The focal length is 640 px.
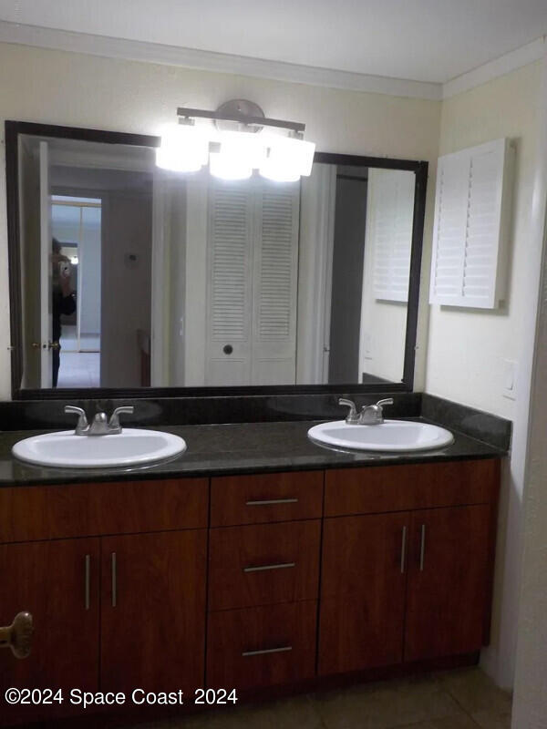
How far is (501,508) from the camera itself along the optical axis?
222 cm

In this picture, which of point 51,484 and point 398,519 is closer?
point 51,484

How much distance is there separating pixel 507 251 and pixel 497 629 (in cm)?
131

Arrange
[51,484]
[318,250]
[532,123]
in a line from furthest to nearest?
[318,250], [532,123], [51,484]

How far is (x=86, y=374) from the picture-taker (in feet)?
7.38

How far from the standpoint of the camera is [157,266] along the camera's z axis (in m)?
2.29

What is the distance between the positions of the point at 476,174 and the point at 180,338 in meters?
1.22

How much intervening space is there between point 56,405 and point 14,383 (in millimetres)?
156

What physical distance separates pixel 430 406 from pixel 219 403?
0.87 m

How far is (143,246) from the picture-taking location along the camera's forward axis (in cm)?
226

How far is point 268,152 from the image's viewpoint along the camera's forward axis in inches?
90.7

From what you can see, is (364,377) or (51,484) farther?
(364,377)

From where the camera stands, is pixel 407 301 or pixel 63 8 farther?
pixel 407 301

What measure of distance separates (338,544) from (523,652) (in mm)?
1426

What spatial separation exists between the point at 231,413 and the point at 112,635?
876 millimetres

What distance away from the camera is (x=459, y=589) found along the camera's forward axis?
2.19 m

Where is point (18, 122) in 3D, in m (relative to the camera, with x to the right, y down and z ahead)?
(-0.83, -0.79, 2.08)

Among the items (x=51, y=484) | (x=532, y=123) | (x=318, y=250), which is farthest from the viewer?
(x=318, y=250)

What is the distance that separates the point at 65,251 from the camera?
7.20 ft

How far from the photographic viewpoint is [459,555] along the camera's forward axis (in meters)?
2.18

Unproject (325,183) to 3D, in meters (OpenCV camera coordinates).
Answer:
(0.20, -0.69, 2.43)

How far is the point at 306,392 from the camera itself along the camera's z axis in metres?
2.50

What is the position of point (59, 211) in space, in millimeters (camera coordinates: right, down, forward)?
(-728, -520, 2174)
